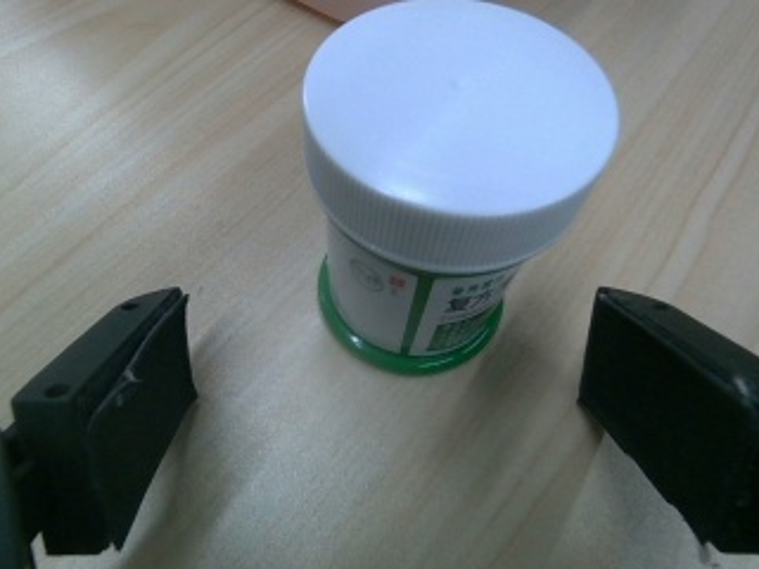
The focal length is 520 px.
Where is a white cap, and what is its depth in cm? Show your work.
Location: (461, 100)
Opposite edges: (307, 136), (615, 136)
Span in pixels = 615 − 307 = 308 px
Real span ≈ 3.8 cm
Distance = focal length × real span ÷ span in pixels = 520 × 3.8 ÷ 308 = 6.4 cm
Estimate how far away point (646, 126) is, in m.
0.140
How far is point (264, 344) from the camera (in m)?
0.108
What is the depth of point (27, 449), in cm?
5.9
